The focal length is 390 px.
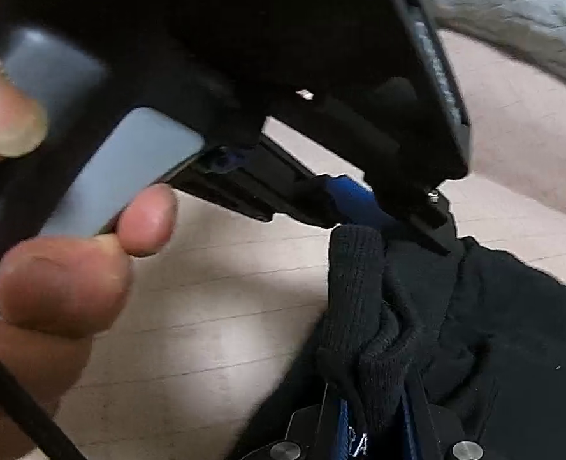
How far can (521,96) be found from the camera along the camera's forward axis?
44.1 centimetres

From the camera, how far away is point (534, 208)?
41.8cm

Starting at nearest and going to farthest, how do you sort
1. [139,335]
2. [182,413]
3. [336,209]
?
[336,209] < [182,413] < [139,335]

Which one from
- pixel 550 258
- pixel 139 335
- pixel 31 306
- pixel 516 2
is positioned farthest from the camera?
pixel 516 2

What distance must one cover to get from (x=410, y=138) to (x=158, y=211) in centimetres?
6.6

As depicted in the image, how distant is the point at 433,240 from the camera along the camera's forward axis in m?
0.14

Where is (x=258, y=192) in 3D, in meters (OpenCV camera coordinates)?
(-0.009, -0.014, 0.143)

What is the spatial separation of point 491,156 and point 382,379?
0.49m

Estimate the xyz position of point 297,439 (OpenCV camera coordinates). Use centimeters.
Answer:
(0.2, 4.6, 7.9)

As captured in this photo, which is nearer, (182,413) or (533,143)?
(182,413)

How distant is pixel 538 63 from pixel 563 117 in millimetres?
89

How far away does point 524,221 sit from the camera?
37.8cm

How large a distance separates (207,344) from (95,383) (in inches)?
2.75

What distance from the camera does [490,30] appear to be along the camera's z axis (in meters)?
0.45

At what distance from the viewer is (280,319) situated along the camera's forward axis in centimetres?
23.6

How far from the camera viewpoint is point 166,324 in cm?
22.4

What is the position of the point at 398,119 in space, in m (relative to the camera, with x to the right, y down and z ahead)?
(0.028, -0.028, 0.094)

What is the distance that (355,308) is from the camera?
96 mm

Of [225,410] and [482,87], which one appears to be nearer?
[225,410]

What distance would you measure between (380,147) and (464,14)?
0.50 metres

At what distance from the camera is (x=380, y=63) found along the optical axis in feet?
0.22

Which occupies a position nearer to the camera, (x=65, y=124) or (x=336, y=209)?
(x=65, y=124)

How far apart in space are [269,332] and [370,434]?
138 millimetres
